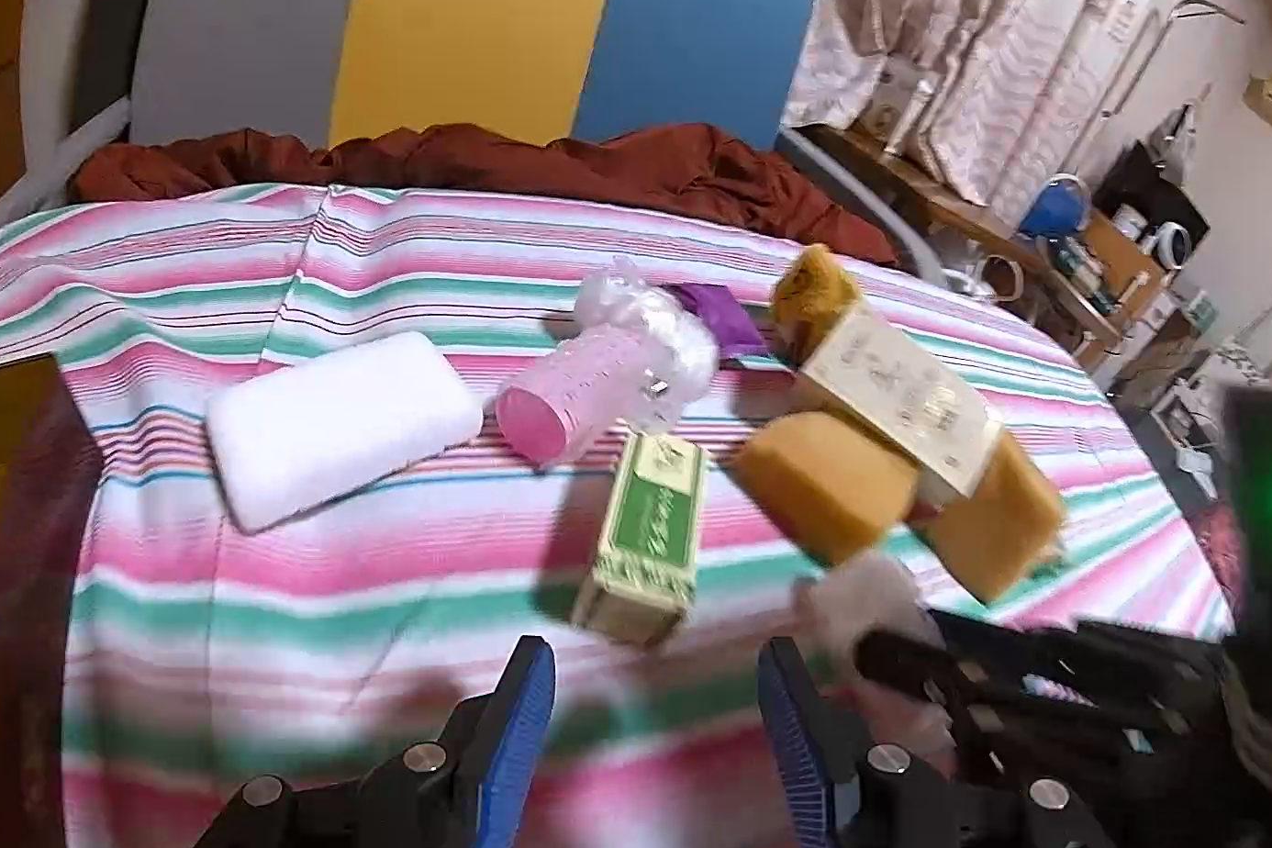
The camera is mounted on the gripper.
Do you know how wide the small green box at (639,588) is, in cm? Approx. 2.9 cm.
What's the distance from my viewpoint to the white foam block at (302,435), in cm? Approx. 15.6 cm.
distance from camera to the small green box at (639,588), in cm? Approx. 15.6 cm.
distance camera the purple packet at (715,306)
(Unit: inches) Approx. 10.8 in.
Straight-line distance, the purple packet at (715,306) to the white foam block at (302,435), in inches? Approx. 7.9 in.
